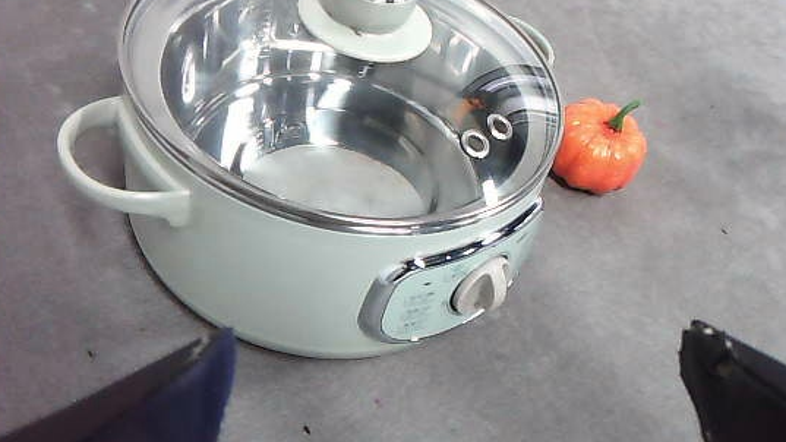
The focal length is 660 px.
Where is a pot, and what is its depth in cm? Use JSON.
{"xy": [338, 126], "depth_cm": 49.4}
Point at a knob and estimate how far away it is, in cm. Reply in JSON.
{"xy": [482, 290], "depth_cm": 35.4}
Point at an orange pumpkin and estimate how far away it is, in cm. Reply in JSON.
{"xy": [602, 152], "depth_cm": 52.7}
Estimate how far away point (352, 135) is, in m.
0.500
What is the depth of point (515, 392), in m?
0.421
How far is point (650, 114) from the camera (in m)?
0.666
